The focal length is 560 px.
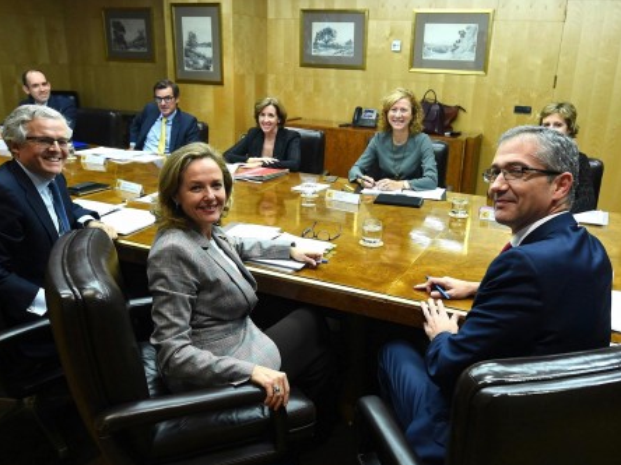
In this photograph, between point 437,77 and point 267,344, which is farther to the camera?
point 437,77

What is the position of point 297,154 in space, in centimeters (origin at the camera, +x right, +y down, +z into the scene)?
(-9, -52, 370)

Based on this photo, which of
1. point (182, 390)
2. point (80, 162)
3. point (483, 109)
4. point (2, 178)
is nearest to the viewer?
point (182, 390)

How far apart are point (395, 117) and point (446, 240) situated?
1348 millimetres

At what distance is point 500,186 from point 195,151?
851mm

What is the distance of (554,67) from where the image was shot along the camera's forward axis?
4.90m

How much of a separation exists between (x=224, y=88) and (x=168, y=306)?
4.52 metres

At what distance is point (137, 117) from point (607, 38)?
3.98m

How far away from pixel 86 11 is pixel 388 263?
6.17m

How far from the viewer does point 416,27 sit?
207 inches

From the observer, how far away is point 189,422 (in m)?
1.36

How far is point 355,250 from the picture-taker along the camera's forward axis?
2.02 meters

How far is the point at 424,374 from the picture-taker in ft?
5.01

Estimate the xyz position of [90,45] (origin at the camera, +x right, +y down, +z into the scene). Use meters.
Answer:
(-2.64, -2.25, 6.72)

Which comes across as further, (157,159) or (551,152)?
(157,159)

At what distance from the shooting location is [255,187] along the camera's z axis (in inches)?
118

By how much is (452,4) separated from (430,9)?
0.20m

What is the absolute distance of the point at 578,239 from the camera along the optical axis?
3.99 feet

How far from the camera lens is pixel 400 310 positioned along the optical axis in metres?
1.61

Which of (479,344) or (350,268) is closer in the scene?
(479,344)

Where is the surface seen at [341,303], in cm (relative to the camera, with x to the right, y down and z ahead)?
(10, 22, 170)

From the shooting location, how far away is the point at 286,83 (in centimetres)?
602

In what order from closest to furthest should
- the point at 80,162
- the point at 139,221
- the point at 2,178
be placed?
the point at 2,178 < the point at 139,221 < the point at 80,162
